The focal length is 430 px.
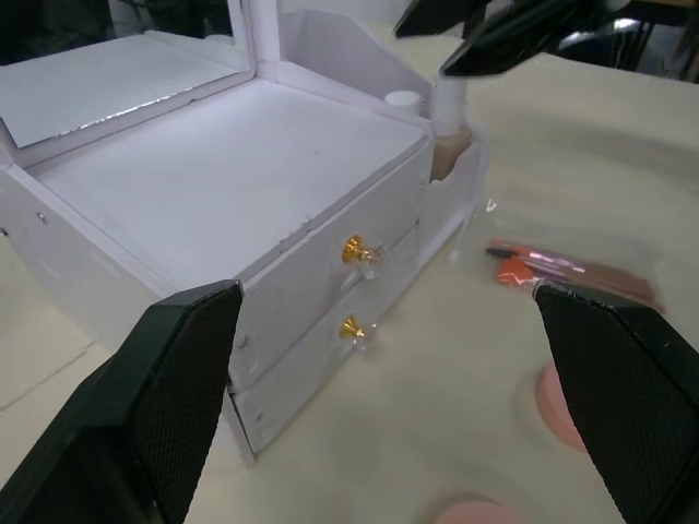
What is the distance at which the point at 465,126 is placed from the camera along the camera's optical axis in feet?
1.057

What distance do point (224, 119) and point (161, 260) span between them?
12.1 cm

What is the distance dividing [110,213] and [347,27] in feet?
0.842

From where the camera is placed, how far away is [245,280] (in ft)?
0.499

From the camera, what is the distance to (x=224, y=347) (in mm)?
87

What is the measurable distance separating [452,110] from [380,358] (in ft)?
0.591

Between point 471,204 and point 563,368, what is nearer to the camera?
point 563,368

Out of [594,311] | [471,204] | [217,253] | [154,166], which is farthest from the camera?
[471,204]

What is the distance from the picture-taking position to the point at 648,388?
0.210 ft

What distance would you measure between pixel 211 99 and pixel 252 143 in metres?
0.062

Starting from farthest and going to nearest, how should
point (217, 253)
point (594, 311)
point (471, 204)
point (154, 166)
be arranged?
point (471, 204) > point (154, 166) > point (217, 253) > point (594, 311)

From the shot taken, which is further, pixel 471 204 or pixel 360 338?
pixel 471 204

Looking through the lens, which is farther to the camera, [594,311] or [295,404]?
[295,404]

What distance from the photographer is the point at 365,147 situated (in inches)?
8.81

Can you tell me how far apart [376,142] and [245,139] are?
0.231 ft

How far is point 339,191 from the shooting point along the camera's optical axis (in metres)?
0.195

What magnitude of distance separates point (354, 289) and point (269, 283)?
0.070m

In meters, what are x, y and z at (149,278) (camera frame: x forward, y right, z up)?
(0.149, -0.068, -0.008)

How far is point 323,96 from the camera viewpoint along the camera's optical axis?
0.868ft

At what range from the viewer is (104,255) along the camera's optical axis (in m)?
0.160

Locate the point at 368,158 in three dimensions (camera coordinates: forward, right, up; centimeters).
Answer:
(21.5, 1.1, 4.9)

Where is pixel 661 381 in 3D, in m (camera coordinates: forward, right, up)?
(0.062, 0.046, -0.018)

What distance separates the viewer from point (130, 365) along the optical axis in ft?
0.202
